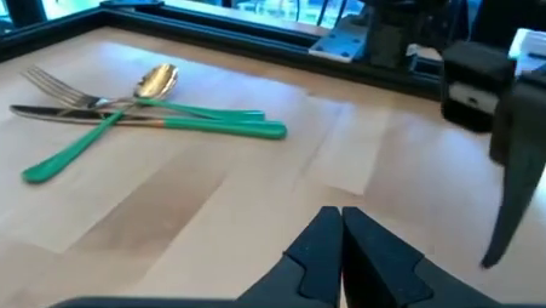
camera depth of the spot at <519, 243> (inches) = 9.5
the spot at <402, 166> depth value (inches) = 12.0
further back: the spot at <173, 287> or the spot at <177, 194> = spot at <177, 194>
the spot at <15, 226> depth estimate (inches) = 9.1
